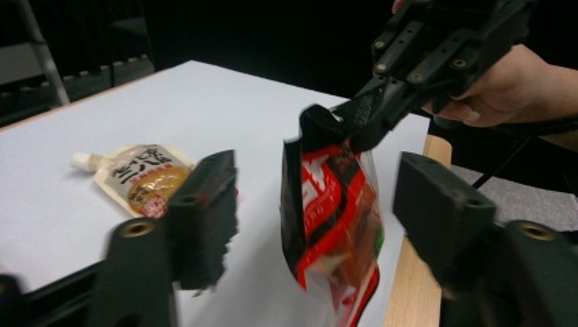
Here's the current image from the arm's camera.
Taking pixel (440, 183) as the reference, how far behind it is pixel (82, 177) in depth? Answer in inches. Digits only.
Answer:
9.7
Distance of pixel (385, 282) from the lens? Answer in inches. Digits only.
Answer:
9.7
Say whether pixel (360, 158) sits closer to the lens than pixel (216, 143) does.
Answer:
yes
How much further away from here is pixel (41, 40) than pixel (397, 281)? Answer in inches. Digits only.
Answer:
45.0
